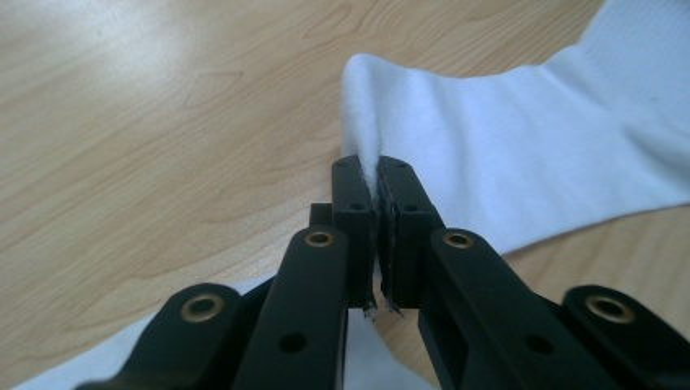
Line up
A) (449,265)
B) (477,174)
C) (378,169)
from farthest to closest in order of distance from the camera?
(477,174), (378,169), (449,265)

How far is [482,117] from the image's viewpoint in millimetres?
160

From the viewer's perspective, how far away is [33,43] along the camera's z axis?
16.6 cm

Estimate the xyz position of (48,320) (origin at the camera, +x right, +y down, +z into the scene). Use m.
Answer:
(-0.096, 0.041, 0.113)

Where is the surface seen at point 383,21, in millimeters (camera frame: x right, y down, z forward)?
(20, -93, 188)

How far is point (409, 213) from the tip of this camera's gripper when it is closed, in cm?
3.1

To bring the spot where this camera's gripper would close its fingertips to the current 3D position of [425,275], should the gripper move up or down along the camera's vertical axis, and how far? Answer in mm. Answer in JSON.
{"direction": "down", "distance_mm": 17}

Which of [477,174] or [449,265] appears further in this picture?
[477,174]

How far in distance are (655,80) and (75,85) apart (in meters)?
0.28

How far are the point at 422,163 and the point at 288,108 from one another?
65 mm

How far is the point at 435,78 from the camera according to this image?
166 millimetres

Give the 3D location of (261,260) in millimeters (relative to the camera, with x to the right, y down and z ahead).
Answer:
(-30, 23, 126)

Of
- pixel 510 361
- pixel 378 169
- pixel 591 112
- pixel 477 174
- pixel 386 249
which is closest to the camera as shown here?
pixel 510 361

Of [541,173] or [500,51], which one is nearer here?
[541,173]

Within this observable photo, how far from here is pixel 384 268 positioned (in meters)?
0.09

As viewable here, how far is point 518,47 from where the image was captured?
186mm

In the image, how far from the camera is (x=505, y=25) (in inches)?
7.62

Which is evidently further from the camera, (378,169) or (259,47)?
(259,47)

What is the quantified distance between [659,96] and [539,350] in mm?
188

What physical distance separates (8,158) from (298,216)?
0.384ft

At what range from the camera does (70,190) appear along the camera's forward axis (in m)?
0.13

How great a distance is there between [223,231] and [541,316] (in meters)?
0.11

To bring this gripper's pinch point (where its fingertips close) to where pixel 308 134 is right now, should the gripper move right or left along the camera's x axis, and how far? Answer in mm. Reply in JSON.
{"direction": "left", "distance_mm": 26}

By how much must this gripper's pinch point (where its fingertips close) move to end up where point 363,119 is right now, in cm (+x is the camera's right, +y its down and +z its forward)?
(-0.3, -2.9, 1.6)

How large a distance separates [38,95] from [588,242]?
238 mm

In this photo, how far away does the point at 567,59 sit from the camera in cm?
17.9

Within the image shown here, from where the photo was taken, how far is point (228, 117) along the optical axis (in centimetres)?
15.4
